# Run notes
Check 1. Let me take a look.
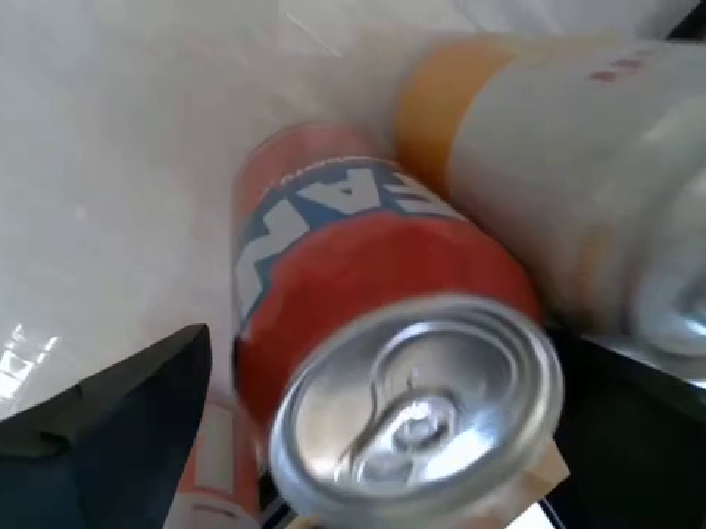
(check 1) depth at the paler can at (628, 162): 90 millimeters
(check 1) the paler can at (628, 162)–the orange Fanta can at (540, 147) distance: 22 millimeters
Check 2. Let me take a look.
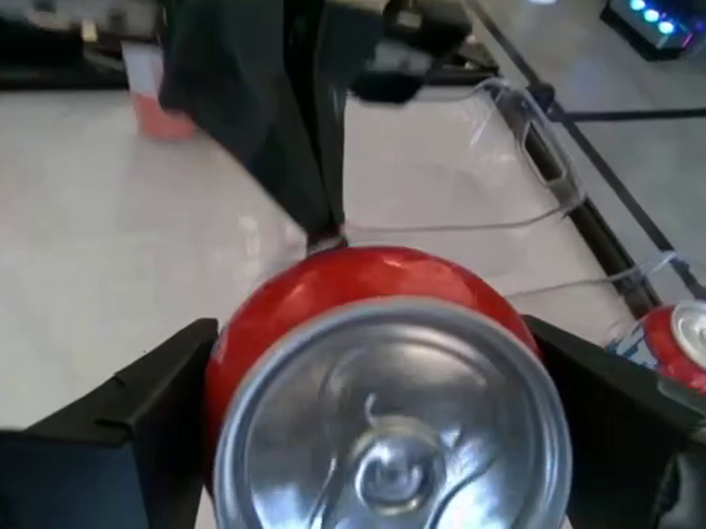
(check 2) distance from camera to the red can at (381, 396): 74 millimeters
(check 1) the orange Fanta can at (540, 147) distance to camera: 108 millimeters
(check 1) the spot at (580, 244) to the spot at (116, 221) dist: 165 millimeters
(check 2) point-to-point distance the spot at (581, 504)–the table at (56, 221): 458 millimeters
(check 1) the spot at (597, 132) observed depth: 97 millimeters
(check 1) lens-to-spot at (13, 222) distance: 176 millimeters
